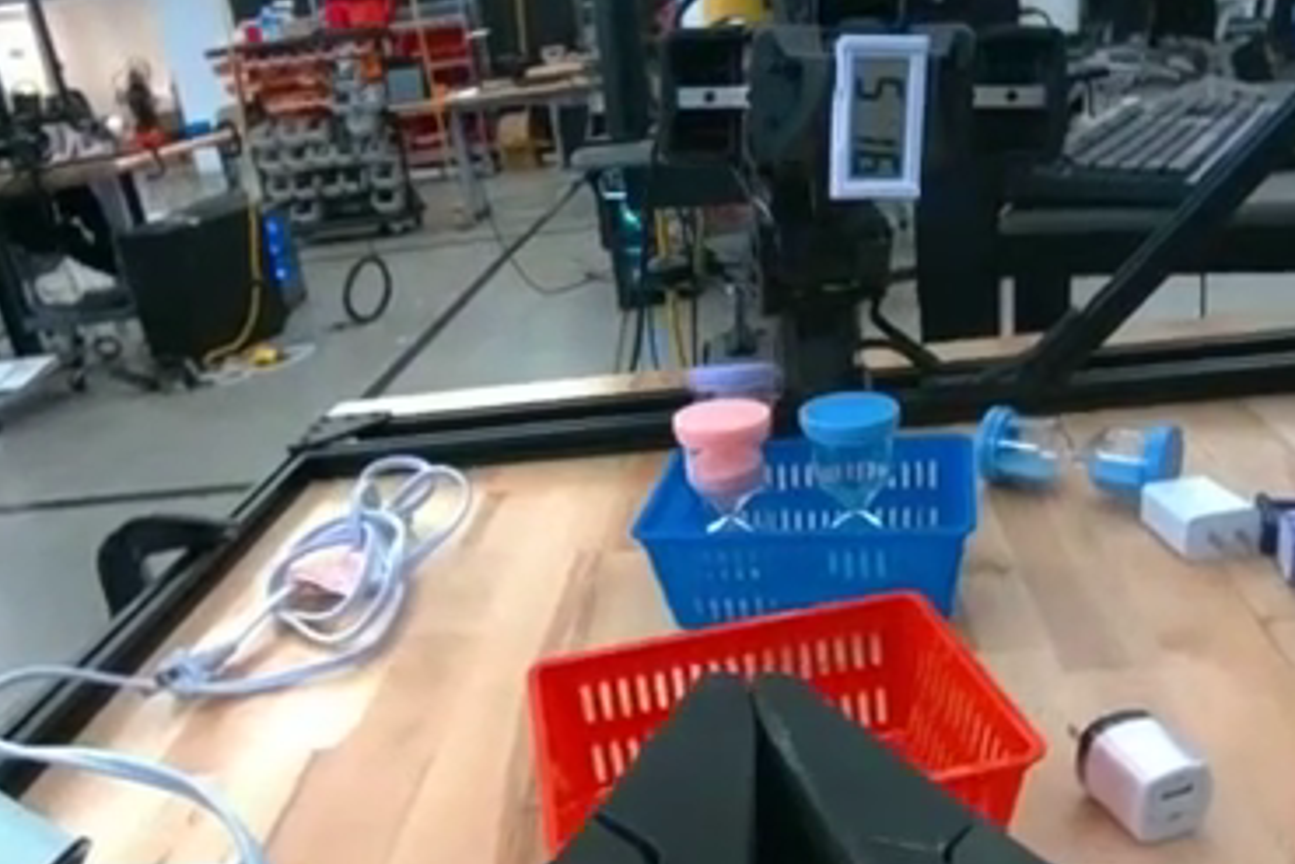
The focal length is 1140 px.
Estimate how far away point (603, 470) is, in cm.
74.4
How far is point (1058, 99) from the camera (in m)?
0.526
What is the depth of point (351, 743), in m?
0.493
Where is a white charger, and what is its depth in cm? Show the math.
Pixel: (1149, 778)
Edge pixels: (1110, 809), (1178, 735)
Size in pixels = √((1178 - 1110)² + (809 - 735)²) = 100 px
Real size ≈ 3.4 cm
Depth = focal length · real size / size in pixels = 1140 · 3.4 / 100 = 38.8 cm
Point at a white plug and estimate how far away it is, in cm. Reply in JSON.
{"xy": [1205, 522], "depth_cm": 53.0}
